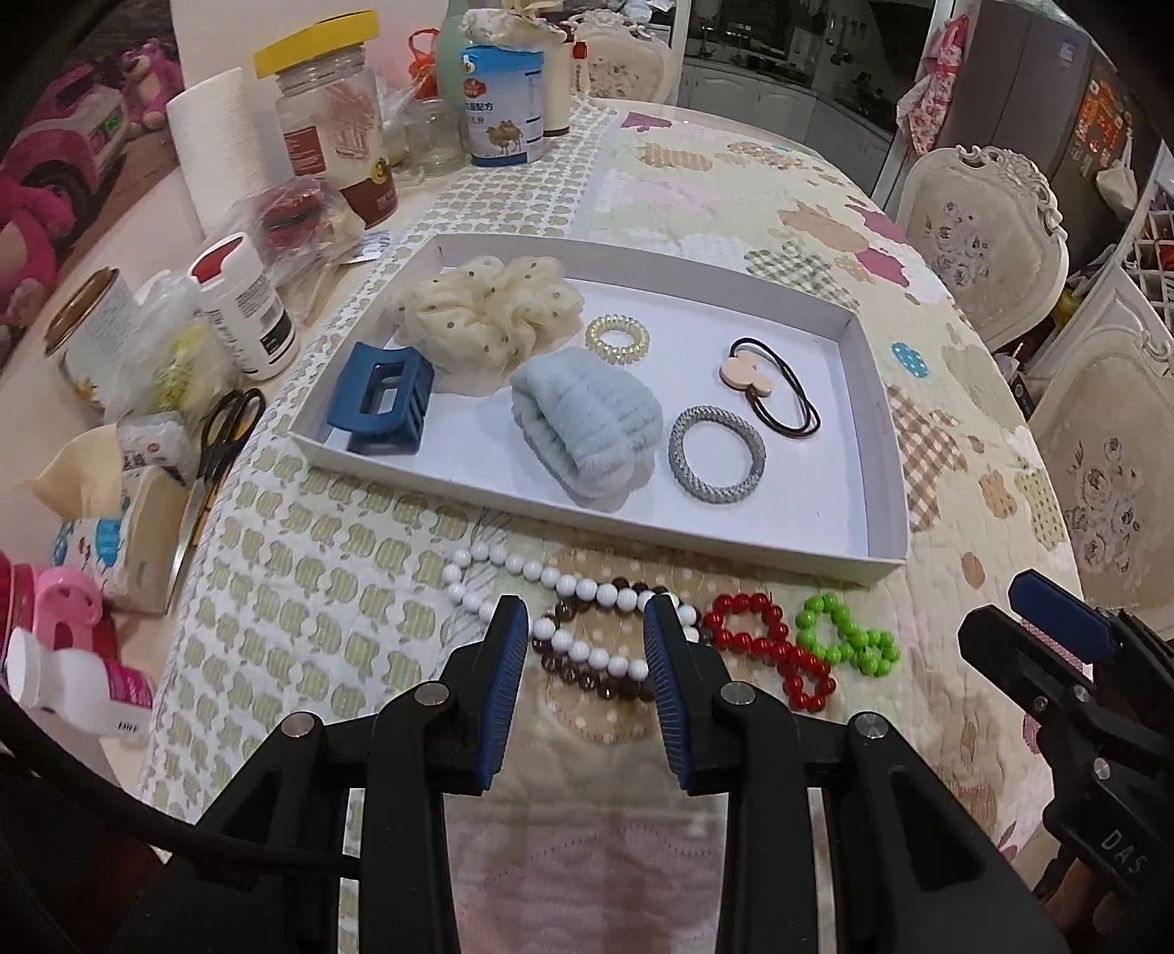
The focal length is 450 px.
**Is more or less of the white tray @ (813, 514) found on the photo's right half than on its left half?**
more

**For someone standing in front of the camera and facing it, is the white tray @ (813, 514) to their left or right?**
left

